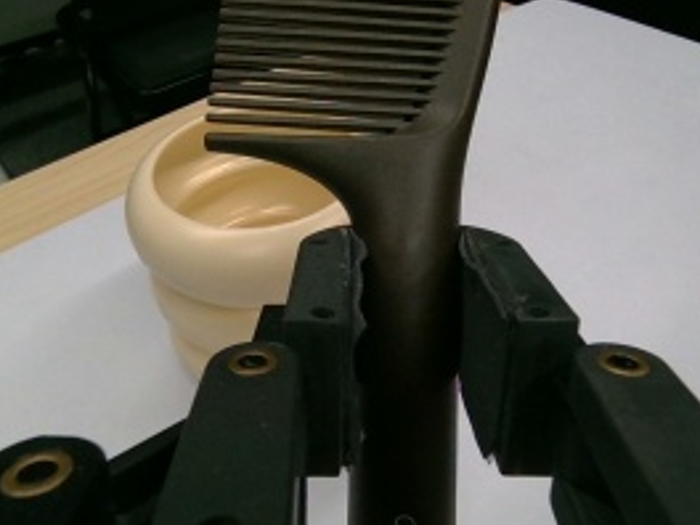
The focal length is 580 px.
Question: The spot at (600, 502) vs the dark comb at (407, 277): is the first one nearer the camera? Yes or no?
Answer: yes

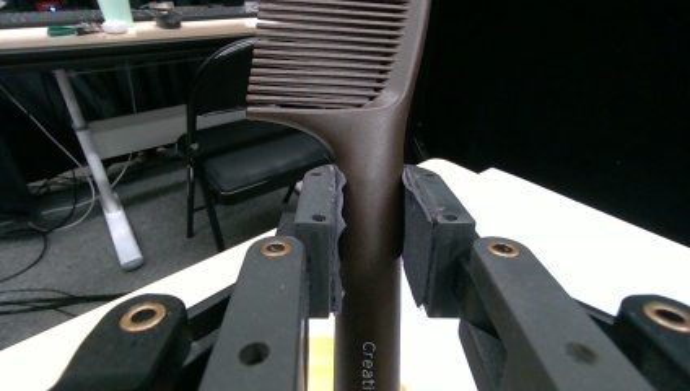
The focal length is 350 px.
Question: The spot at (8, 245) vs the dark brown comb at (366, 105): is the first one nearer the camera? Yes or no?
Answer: no

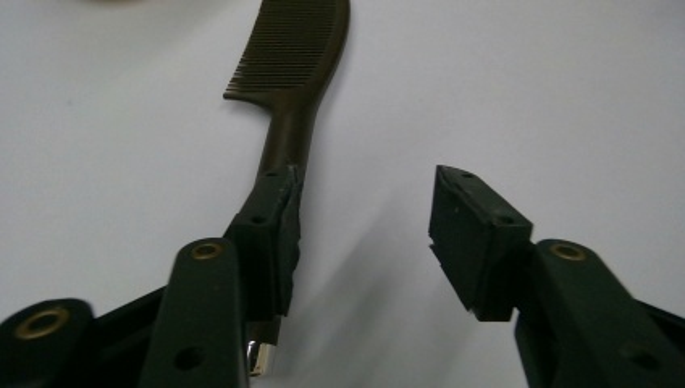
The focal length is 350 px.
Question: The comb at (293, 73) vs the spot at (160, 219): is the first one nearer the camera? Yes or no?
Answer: no

